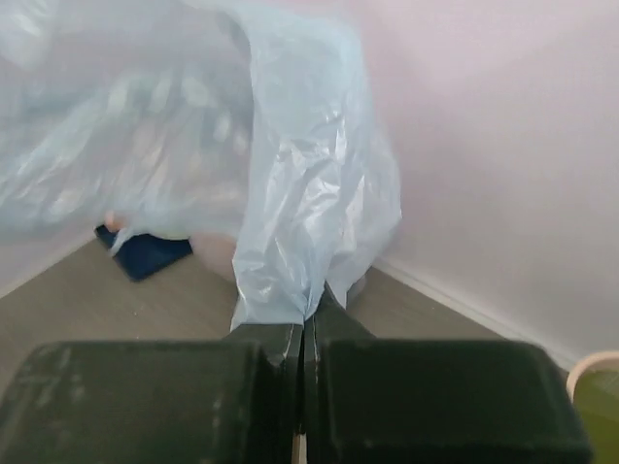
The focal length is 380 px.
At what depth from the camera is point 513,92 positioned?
50.0 centimetres

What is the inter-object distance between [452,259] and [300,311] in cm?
67.4

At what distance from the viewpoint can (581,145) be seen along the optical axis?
0.48m

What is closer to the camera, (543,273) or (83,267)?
(543,273)

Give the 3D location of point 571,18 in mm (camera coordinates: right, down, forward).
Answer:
(294, -239, 420)

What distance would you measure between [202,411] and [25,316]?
87.4 centimetres

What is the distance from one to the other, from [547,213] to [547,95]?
0.17m

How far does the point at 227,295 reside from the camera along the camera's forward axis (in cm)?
75.3

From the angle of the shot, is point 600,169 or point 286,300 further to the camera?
point 600,169

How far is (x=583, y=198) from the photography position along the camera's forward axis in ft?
1.65

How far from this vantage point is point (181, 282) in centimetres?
77.2

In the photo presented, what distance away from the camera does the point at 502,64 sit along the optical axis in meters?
0.49

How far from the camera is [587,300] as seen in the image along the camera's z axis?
1.867ft

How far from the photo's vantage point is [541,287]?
612 mm

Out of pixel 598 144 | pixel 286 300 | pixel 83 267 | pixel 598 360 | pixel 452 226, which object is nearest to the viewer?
pixel 286 300

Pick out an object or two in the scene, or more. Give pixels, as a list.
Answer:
- bag [300,222]

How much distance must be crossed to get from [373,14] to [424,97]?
5.63 inches

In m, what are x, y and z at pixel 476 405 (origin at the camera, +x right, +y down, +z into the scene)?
(0.014, 0.014, 0.031)
